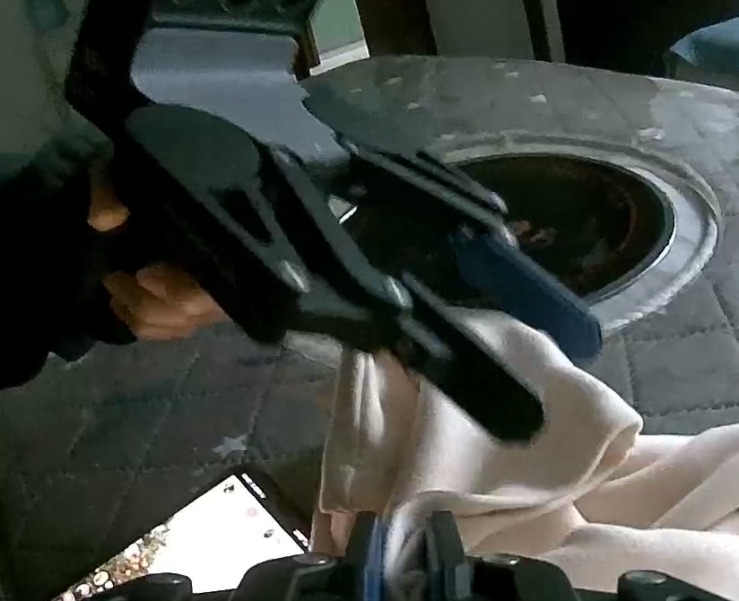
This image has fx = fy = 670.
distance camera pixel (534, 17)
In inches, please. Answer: Depth: 99.7 in.
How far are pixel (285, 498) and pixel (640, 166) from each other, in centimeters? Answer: Around 35.6 cm, point to point.
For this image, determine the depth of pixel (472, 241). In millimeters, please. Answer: About 208 mm from the camera.
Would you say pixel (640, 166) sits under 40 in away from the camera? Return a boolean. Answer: true
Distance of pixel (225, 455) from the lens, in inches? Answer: I'd say 11.4 in.
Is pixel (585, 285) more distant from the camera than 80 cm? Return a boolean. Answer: false
